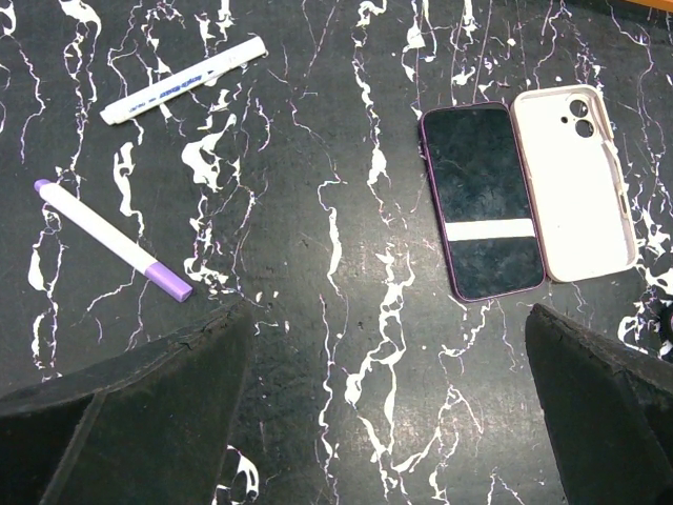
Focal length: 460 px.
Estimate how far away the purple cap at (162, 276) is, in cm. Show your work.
Physical span ≈ 3.2 cm
Edge pixels: (149, 266), (187, 296)
Apparent span = √((187 − 149)² + (296 − 266)²) = 48 px
Depth = focal length × physical span ÷ apparent span = 460 × 3.2 ÷ 48 = 30.7 cm
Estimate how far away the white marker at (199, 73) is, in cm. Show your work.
Physical span ≈ 12.4 cm
Edge pixels: (103, 119), (263, 43)
Apparent span = √((263 − 103)² + (119 − 43)²) = 177 px
Depth = focal length × physical span ÷ apparent span = 460 × 12.4 ÷ 177 = 32.2 cm
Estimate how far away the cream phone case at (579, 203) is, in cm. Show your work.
Physical span ≈ 15.3 cm
Edge pixels: (554, 88), (596, 275)
Apparent span = √((596 − 554)² + (275 − 88)²) = 192 px
Depth = focal length × physical span ÷ apparent span = 460 × 15.3 ÷ 192 = 36.7 cm
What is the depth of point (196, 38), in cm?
33.2
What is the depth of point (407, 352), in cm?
32.7
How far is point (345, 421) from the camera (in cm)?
31.5
